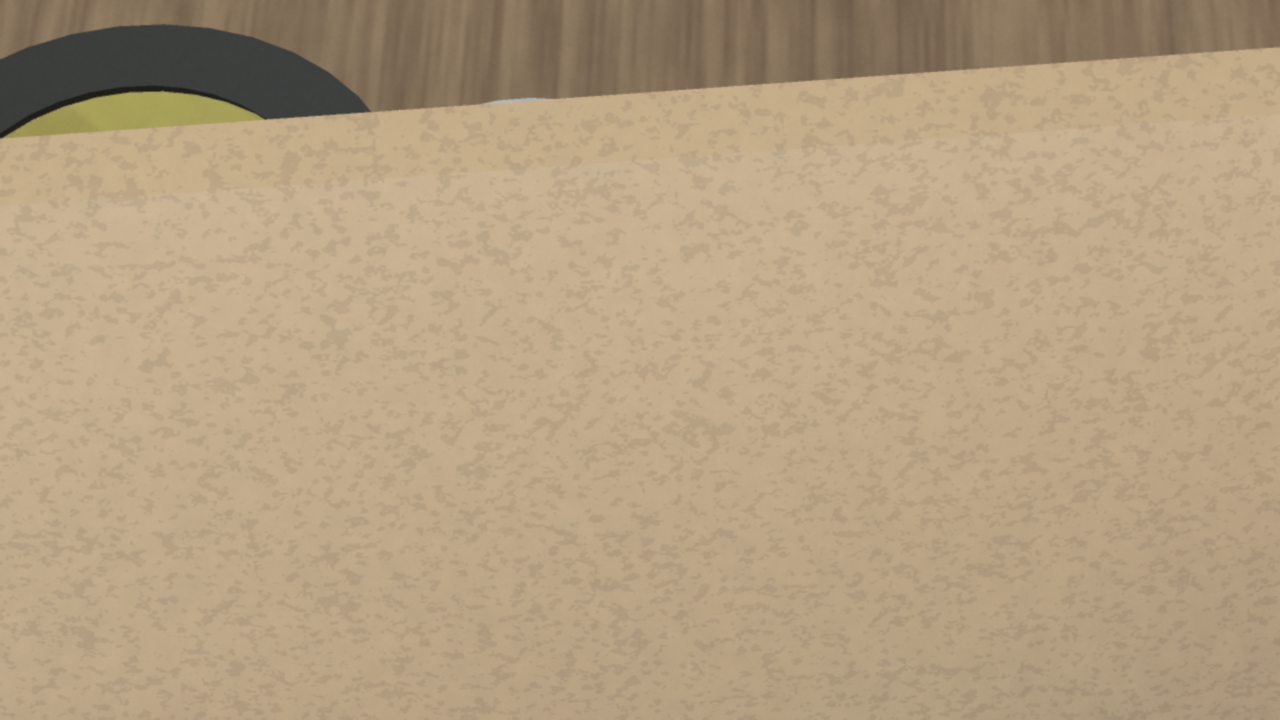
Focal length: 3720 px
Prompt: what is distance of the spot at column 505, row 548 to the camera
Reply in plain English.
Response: I'd say 58.1 cm.

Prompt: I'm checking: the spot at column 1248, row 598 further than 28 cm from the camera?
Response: Yep

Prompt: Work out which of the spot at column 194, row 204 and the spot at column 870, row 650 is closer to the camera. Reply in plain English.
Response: Should be the spot at column 194, row 204.

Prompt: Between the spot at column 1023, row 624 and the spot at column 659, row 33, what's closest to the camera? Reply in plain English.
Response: I'd say the spot at column 1023, row 624.

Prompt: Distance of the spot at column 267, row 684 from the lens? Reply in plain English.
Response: The depth is 60.4 cm.

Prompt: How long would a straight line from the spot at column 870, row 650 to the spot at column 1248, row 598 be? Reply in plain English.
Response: Around 6.2 cm, point to point.

